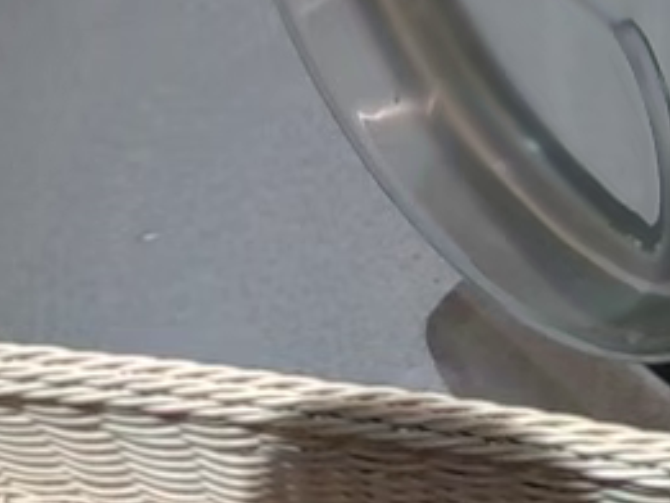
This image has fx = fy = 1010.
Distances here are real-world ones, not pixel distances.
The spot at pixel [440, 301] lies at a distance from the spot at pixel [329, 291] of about 82 millimeters.
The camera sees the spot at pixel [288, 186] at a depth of 821 millimeters.
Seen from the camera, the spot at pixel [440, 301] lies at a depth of 718 millimeters.
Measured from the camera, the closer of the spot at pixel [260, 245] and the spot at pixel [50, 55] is the spot at pixel [260, 245].
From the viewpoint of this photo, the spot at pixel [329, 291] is 744 millimeters away.
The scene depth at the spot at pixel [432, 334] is 700 millimeters.
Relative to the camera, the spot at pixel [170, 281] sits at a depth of 783 millimeters.
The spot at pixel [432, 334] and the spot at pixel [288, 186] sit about 194 millimeters from each other.
